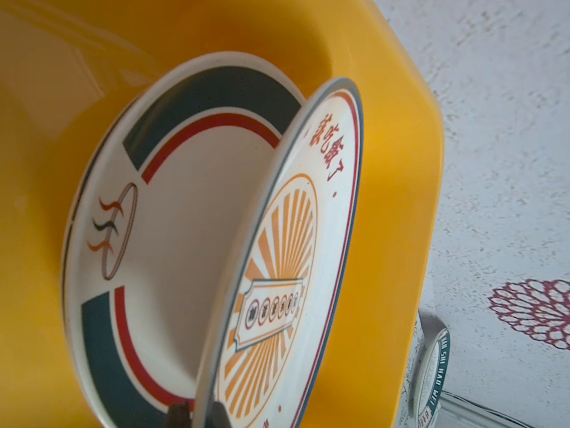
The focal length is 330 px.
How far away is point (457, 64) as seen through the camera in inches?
13.62

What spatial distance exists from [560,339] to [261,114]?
62.4cm

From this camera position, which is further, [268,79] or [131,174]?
[268,79]

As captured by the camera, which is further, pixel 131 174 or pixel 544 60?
pixel 544 60

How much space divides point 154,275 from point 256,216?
0.056 metres

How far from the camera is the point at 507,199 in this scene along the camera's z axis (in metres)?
0.439

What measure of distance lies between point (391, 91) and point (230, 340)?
6.36 inches

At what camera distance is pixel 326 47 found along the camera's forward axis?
0.543 feet

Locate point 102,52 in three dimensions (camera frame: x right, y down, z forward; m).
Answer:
(-0.073, -0.061, 0.121)

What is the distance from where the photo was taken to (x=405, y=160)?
0.901ft

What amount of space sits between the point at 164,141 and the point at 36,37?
5.6cm

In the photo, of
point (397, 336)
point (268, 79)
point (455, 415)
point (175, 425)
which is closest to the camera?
point (175, 425)

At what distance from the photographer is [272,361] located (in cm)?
16.7

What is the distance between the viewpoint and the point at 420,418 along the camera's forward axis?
2.211 ft

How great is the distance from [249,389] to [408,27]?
12.43 inches

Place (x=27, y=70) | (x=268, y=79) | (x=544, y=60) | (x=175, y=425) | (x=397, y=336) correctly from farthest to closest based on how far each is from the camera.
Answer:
(x=544, y=60) → (x=397, y=336) → (x=268, y=79) → (x=27, y=70) → (x=175, y=425)

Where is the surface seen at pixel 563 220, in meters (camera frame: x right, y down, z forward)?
(0.277, 0.009, 0.434)

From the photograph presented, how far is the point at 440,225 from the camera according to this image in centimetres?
51.2

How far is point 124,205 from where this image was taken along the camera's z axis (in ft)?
0.349

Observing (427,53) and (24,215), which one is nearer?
(24,215)

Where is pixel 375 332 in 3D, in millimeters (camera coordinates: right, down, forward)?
(66, 88, 280)

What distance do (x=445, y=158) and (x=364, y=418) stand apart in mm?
279

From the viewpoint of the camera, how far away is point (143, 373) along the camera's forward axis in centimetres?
11.7
